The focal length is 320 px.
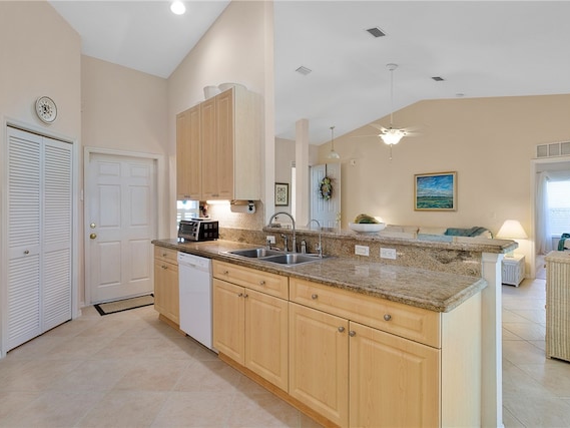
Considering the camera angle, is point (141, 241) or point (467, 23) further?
point (141, 241)

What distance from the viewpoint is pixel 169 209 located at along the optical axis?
4766 millimetres

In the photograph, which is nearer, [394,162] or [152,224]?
[152,224]

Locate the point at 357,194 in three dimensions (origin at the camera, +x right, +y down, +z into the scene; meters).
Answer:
(1.73, -0.46, 7.64)

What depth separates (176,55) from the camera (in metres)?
4.38

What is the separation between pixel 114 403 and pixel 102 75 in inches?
154

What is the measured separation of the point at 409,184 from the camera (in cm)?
679

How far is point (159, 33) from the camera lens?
13.0ft

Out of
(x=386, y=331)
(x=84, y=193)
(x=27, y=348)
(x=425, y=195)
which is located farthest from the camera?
(x=425, y=195)

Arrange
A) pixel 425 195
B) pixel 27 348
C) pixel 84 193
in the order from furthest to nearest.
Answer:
pixel 425 195 → pixel 84 193 → pixel 27 348

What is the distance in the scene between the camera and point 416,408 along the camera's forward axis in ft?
4.62

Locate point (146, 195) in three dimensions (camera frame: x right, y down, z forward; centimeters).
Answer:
(-204, -27, 462)

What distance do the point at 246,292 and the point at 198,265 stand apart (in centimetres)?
69

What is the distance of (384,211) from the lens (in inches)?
284

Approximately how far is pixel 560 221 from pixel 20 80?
11.0 m

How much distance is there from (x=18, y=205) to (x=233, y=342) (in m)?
2.39

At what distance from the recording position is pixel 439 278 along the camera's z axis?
5.78 feet

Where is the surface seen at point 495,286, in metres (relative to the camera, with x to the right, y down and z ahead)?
(1.12, 0.39, 1.71)

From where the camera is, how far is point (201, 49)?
4.13 meters

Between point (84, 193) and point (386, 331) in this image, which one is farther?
point (84, 193)

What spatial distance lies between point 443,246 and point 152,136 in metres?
4.21

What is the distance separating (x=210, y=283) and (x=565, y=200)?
9361mm

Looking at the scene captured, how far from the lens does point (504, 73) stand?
457 cm
